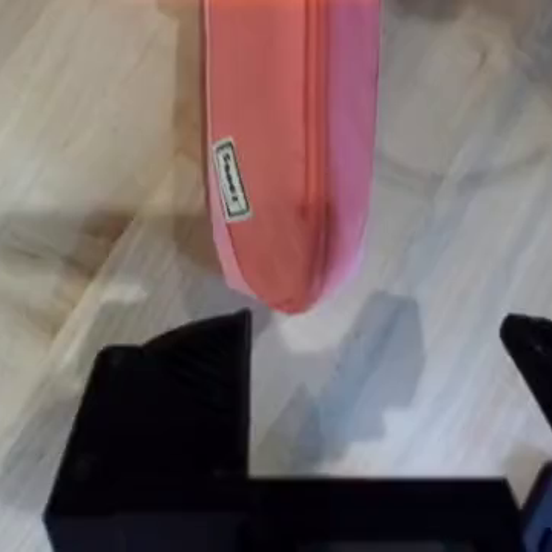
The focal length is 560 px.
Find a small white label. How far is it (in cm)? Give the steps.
Location: (223, 151)
Edges: (220, 141), (239, 220)
Apparent size = √((239 − 220)² + (220 − 141)²) = 81 px
Physical size ≈ 3.8 cm
Distance = focal length × physical size / apparent size = 560 × 3.8 / 81 = 26.3 cm
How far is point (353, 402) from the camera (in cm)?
31.8
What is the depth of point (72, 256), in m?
0.28
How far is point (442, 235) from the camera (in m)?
0.33
